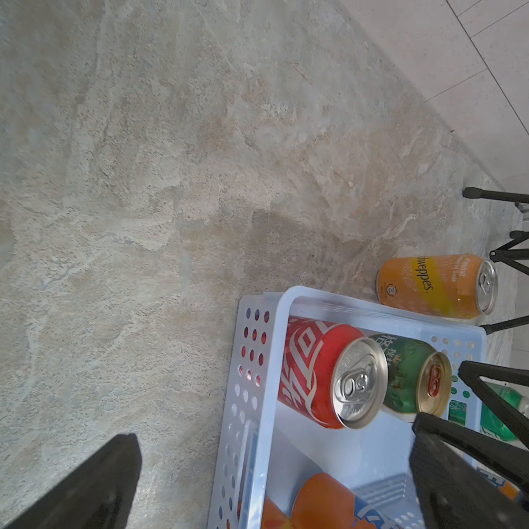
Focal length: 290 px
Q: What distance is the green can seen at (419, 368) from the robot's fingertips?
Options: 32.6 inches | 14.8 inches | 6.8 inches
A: 6.8 inches
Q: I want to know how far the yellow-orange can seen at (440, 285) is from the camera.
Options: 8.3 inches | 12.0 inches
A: 12.0 inches
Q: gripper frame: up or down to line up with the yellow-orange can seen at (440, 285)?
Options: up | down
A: down
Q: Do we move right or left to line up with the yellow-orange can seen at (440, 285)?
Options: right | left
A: right
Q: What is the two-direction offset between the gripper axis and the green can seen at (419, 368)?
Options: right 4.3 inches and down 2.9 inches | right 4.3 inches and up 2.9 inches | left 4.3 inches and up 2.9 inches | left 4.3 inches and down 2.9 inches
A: right 4.3 inches and down 2.9 inches
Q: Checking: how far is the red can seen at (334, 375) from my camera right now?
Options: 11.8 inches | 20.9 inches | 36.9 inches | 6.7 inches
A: 6.7 inches
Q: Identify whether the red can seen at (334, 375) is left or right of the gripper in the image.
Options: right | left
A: right
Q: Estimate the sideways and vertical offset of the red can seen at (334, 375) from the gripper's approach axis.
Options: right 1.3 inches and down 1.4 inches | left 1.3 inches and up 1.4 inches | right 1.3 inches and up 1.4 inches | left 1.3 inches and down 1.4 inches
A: right 1.3 inches and down 1.4 inches
